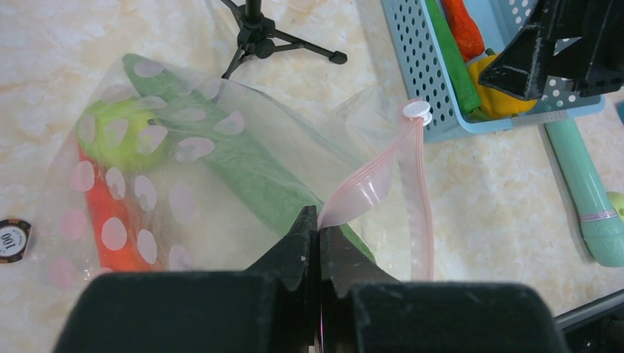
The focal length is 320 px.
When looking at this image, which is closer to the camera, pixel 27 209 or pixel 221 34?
pixel 27 209

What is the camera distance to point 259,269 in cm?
8.0

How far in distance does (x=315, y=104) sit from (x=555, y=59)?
9.46 inches

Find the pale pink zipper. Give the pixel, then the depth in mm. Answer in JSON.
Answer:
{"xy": [369, 184], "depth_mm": 138}

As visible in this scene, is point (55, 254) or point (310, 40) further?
point (310, 40)

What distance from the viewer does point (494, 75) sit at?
32.9cm

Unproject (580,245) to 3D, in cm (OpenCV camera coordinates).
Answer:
(35.8, 9.5, 42.8)

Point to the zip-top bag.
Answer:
(193,149)

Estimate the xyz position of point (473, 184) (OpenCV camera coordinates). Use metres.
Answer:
(0.202, 0.011, 0.408)

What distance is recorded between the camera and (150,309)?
0.105 feet

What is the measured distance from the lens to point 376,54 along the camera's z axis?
413 millimetres

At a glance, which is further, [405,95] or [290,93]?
[405,95]

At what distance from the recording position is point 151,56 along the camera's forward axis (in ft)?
1.142

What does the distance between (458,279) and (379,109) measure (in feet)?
0.744

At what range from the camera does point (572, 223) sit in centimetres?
43.2

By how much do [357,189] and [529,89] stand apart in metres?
0.242

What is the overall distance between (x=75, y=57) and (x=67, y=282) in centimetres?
22.7

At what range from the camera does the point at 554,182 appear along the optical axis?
438mm

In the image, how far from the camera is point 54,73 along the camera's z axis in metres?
0.323
